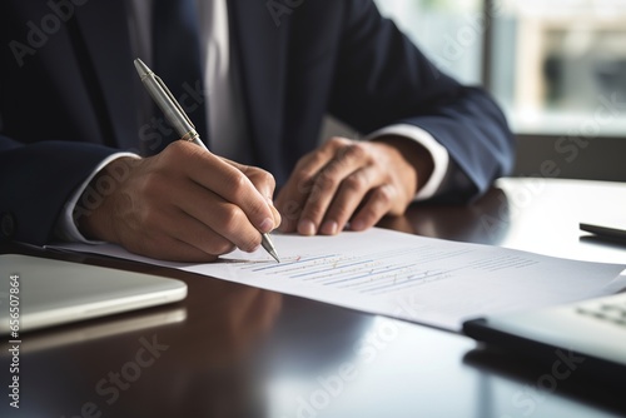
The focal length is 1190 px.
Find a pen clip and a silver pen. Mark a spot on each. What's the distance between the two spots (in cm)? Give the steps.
Pen clip: pixel (173, 99), depth: about 65.4 cm
Silver pen: pixel (182, 123), depth: about 65.3 cm
Difference in the image plane: about 1.4 cm
Depth difference = 65.4 - 65.3 = 0.1 cm
Total distance = sqrt(difference in the image plane^2 + depth difference^2) = sqrt(1.4^2 + 0.1^2) = 1.4 cm
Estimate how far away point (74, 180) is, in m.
0.665
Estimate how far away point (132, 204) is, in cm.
63.9
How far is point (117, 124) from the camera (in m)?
0.879
